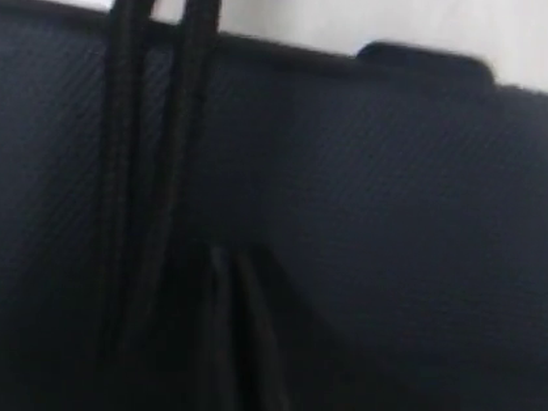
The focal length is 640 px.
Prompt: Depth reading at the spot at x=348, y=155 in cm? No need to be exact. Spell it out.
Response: Twelve centimetres

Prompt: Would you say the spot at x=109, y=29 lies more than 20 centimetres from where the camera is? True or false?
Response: False

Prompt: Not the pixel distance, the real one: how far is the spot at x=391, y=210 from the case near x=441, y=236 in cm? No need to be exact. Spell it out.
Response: One centimetre

